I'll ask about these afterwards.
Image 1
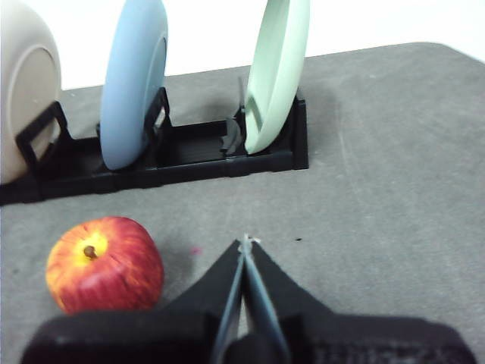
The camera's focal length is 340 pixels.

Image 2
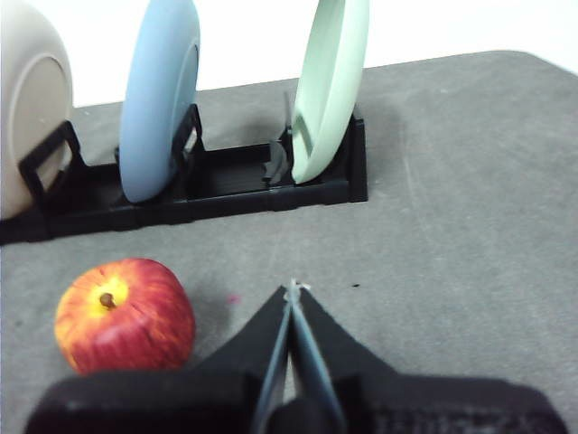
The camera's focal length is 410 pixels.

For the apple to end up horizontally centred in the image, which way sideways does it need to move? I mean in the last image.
right
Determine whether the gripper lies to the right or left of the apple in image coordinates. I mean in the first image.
right
